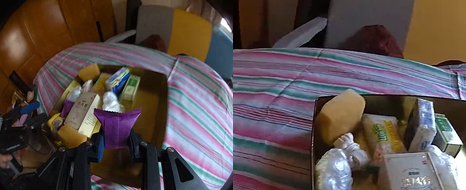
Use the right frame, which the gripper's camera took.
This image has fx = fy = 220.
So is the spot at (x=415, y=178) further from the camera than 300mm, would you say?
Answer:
Nope
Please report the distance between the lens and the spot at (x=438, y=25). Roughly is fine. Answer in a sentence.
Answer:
Its depth is about 931mm.
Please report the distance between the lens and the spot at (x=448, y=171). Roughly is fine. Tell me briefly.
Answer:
Depth: 210mm.
